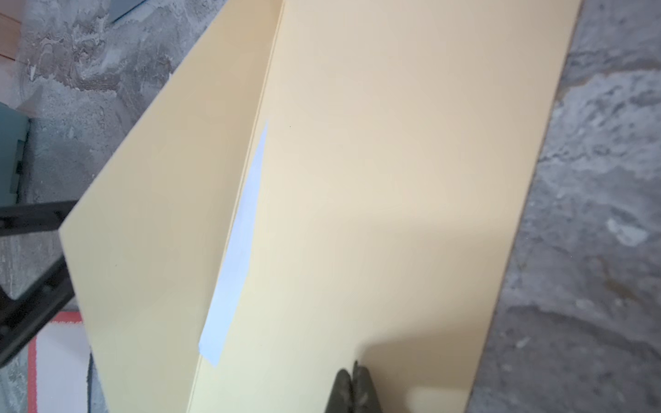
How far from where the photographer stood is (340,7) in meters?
0.120

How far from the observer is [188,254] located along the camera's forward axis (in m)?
0.136

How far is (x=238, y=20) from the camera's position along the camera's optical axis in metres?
0.131

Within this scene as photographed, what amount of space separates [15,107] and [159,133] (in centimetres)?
46.5

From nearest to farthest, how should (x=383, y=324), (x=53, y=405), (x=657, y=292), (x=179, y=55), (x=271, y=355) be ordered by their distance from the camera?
(x=657, y=292) < (x=383, y=324) < (x=271, y=355) < (x=179, y=55) < (x=53, y=405)

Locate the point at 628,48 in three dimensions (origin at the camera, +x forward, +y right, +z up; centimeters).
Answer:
(6.7, 7.0, 3.4)

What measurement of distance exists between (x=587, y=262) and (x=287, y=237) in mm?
94

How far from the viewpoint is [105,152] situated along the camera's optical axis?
24.3 cm

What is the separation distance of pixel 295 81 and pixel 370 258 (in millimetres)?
75

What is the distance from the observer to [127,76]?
0.235 meters

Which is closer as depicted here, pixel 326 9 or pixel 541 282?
pixel 541 282

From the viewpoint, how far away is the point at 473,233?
8.2cm

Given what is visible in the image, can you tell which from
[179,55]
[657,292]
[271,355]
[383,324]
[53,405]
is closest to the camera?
[657,292]

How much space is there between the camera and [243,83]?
135mm

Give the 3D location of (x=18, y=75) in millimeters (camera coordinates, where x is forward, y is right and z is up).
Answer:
(444, -410, 162)

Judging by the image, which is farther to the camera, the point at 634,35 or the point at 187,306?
the point at 187,306

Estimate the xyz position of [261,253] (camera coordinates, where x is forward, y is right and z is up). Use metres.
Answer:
(0.129, -0.028, -0.018)

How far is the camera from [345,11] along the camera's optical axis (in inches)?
4.64

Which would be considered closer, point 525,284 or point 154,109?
point 525,284

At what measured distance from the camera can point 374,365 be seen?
95 mm

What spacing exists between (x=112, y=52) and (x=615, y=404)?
0.340m
